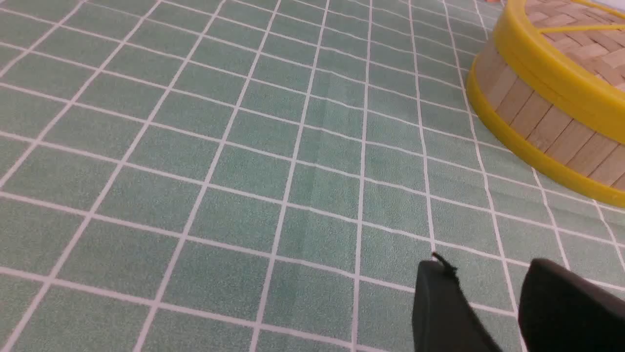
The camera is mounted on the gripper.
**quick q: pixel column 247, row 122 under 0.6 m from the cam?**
Yes.

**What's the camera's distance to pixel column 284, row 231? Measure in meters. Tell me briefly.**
Somewhere near 0.244 m.

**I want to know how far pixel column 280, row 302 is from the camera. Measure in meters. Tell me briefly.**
0.215 m, roughly.

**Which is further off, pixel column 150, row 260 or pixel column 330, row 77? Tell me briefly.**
Looks like pixel column 330, row 77.

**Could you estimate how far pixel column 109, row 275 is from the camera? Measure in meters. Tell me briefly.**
0.202 m or so.

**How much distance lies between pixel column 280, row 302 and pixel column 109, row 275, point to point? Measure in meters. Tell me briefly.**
Around 0.079 m.

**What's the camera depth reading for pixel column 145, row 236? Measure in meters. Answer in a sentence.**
Pixel column 145, row 236 sits about 0.220 m away.

